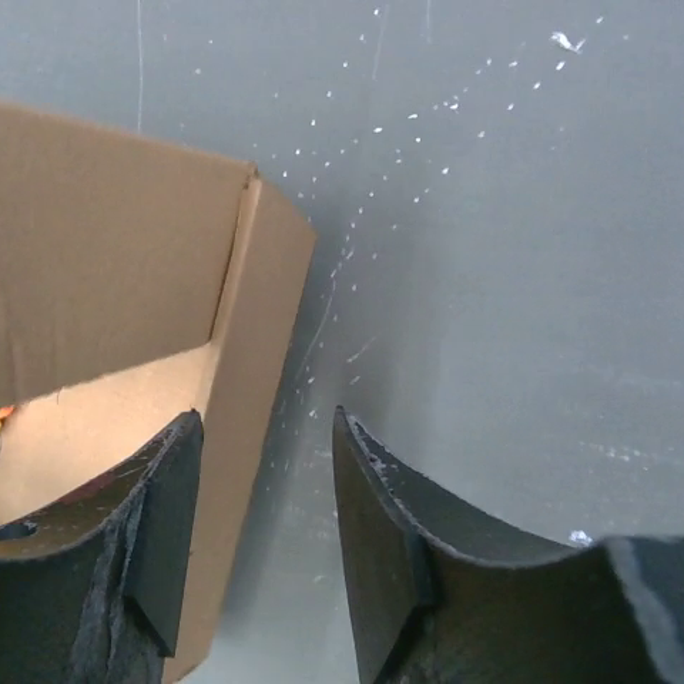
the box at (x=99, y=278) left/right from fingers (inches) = left by 1.4
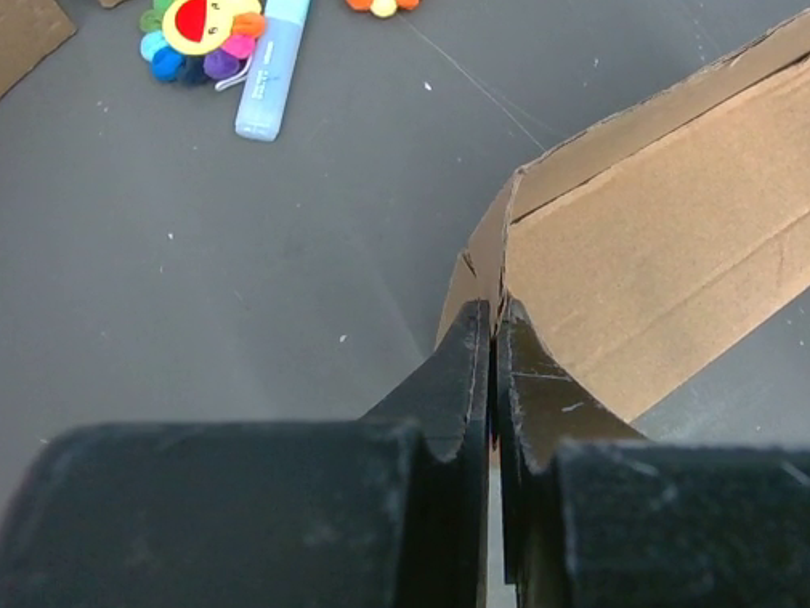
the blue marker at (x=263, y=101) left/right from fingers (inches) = left by 5.1
